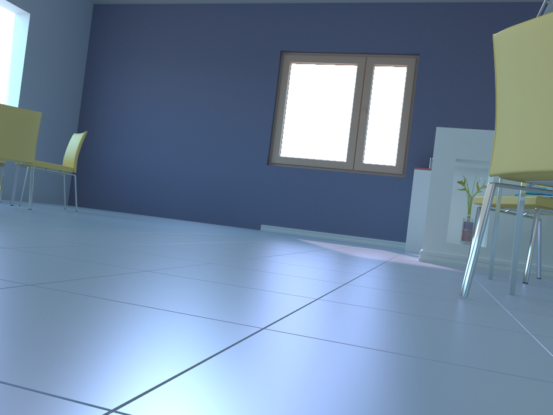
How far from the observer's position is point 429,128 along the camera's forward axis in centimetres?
526

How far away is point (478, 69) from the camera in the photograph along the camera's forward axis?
16.9 feet

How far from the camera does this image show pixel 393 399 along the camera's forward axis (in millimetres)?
479

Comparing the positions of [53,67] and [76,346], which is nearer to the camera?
[76,346]

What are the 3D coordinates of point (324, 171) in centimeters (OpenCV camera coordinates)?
(51, -38, 554)

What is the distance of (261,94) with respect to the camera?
5784mm

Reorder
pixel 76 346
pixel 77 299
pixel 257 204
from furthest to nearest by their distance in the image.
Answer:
pixel 257 204
pixel 77 299
pixel 76 346

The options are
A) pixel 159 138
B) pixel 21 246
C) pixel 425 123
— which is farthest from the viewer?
pixel 159 138

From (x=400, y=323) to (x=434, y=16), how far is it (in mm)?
5093

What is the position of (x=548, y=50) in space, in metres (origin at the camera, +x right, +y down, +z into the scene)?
(0.63, -0.37, 1.23)

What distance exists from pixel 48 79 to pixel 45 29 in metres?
0.54

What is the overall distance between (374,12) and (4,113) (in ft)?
12.2

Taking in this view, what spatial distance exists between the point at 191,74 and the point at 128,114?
91 cm

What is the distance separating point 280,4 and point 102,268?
5234mm

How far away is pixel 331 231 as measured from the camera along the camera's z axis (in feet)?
18.0

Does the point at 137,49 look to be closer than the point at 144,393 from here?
No

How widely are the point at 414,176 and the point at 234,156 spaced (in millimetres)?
2067

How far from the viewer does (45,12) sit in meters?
5.72

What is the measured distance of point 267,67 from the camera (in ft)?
19.0

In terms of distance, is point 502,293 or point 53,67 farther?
point 53,67

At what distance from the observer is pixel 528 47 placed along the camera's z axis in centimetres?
127

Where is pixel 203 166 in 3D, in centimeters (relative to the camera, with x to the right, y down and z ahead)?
(-83, -46, 593)

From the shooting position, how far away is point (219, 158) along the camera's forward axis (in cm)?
588
